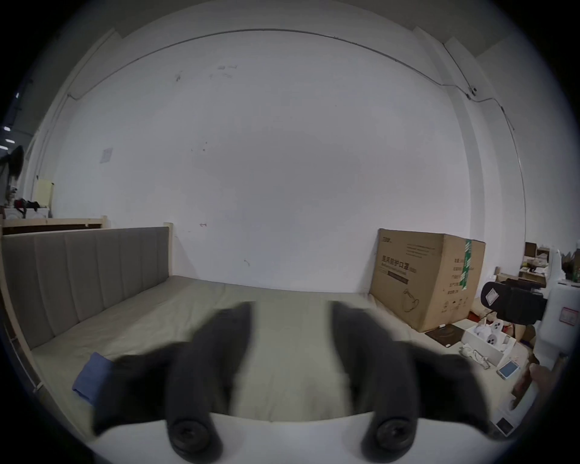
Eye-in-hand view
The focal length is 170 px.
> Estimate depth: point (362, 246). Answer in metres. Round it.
approximately 1.18 metres
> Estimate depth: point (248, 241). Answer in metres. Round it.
approximately 1.12 metres
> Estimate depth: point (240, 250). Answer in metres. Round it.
approximately 1.12 metres
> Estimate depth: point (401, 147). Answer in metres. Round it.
approximately 1.16 metres
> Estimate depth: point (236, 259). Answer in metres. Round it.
approximately 1.12 metres
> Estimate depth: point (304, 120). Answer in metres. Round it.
approximately 1.10 metres
